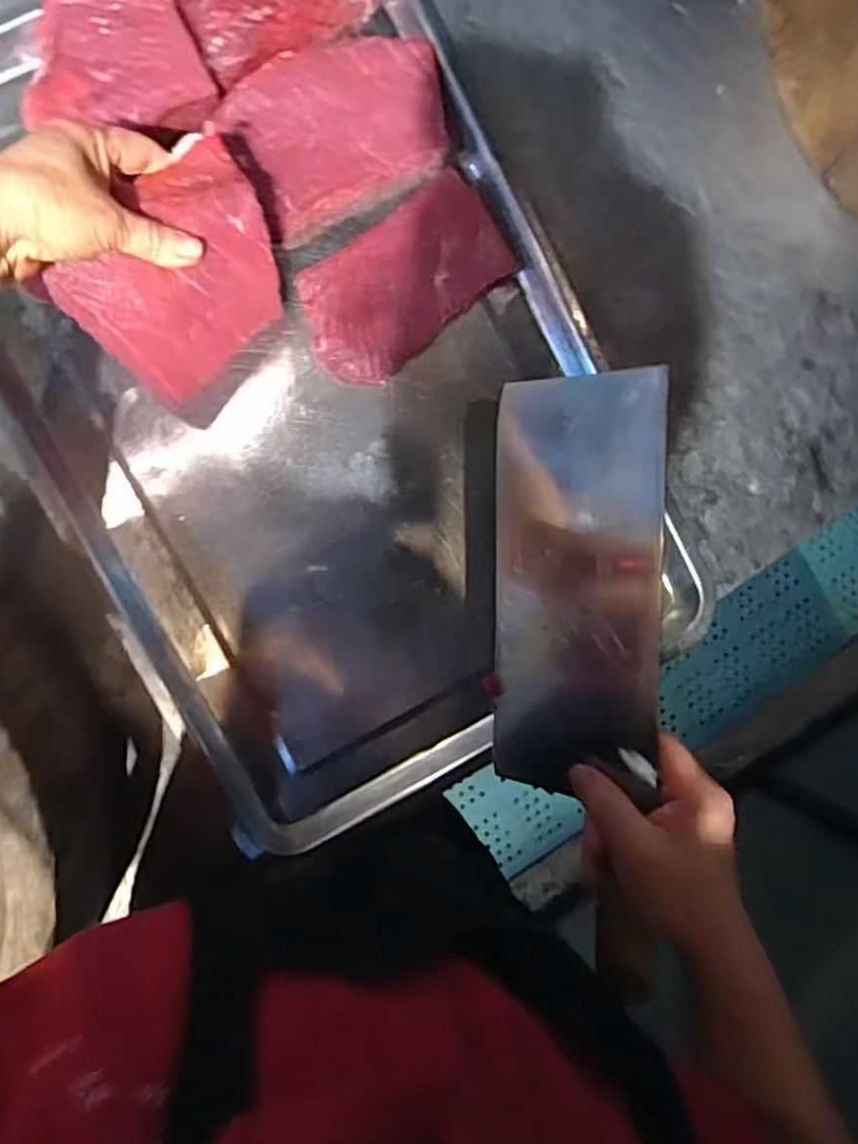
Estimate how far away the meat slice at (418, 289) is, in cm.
47.6
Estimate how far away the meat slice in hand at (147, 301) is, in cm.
40.3
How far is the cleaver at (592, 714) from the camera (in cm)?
38.3
